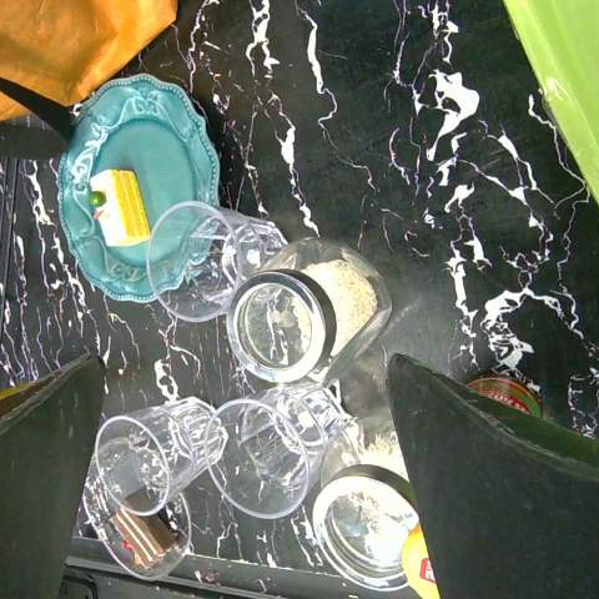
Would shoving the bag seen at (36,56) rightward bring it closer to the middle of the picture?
yes
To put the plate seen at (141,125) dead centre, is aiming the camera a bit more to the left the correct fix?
yes
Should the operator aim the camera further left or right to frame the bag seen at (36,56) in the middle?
left
